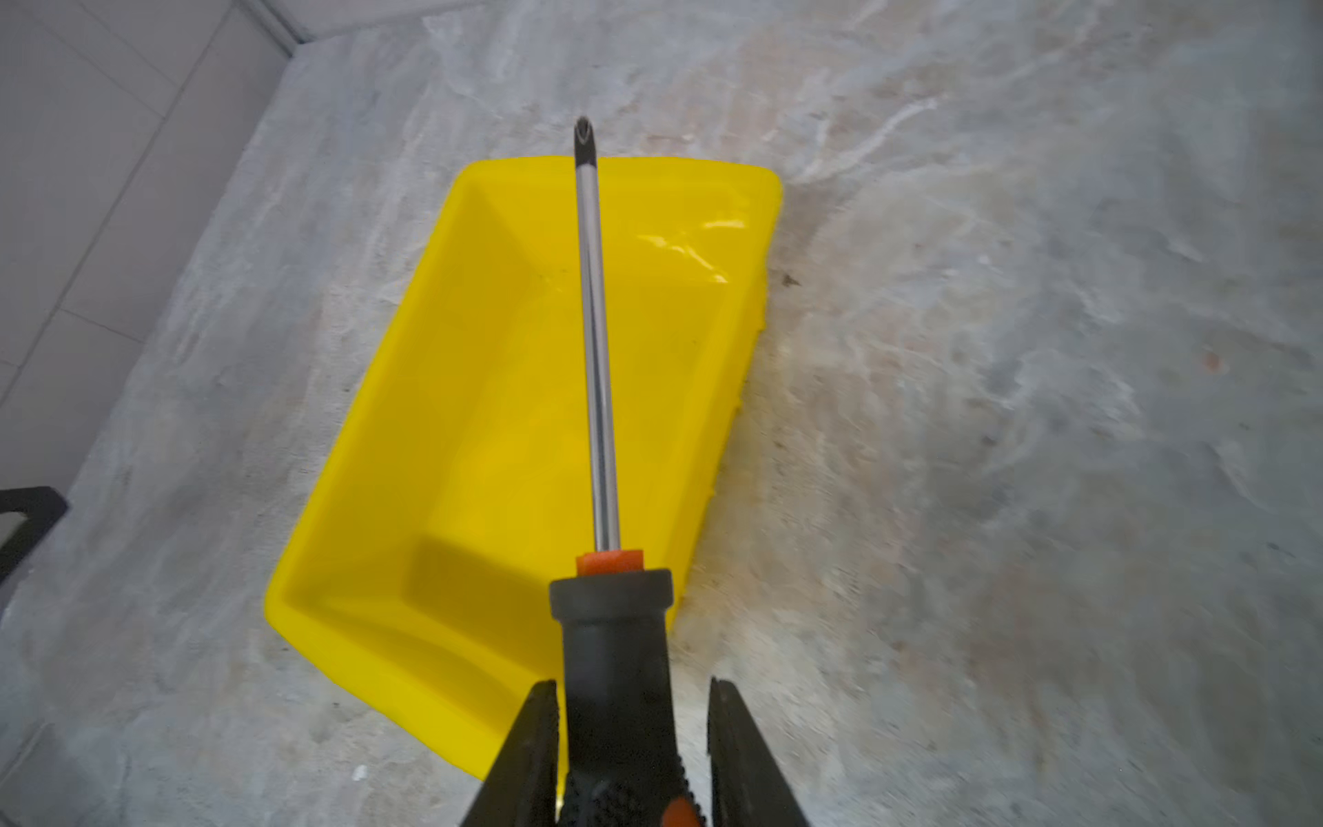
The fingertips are 5.6 in off the table.
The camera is 9.6 in above the table.
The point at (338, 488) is 2.6 in above the table.
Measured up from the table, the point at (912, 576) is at 0.0 in.
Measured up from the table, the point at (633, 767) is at 6.3 in.
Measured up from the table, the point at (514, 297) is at 0.7 in.
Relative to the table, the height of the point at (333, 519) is 2.4 in.
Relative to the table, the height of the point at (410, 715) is 2.4 in.
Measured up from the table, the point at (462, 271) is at 2.2 in.
